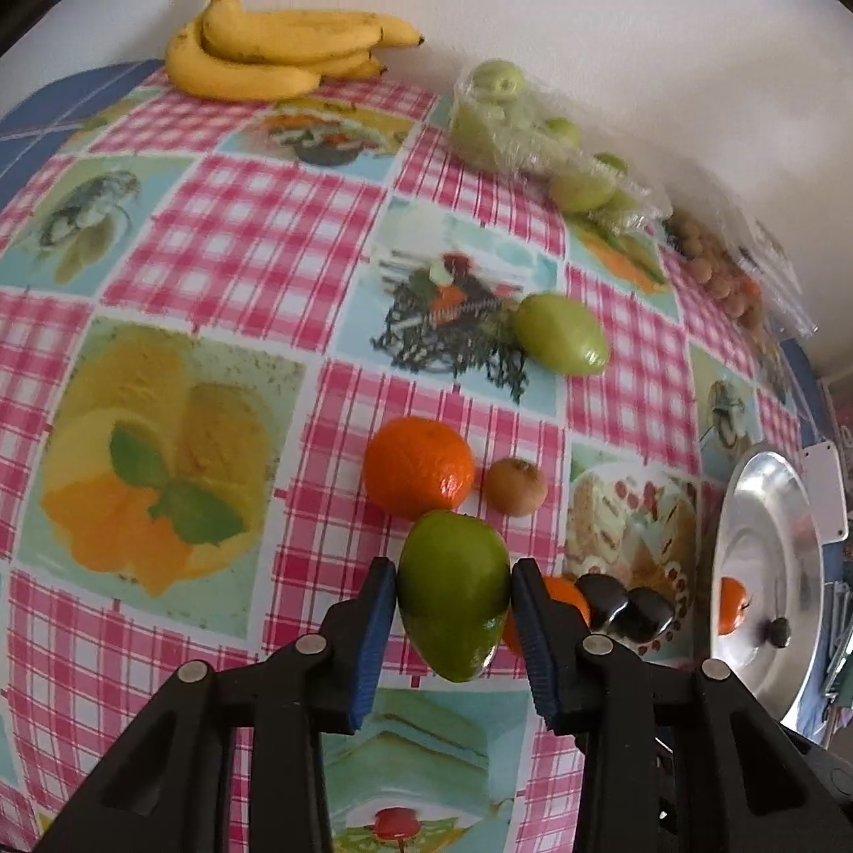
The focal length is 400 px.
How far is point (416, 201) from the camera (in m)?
0.21
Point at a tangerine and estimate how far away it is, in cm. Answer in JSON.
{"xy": [417, 469], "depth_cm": 13.7}
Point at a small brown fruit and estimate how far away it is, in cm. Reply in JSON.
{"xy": [516, 487], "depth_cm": 16.1}
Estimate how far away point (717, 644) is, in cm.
17.1
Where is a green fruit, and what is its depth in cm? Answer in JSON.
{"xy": [454, 567], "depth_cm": 11.5}
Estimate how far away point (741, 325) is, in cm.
35.4
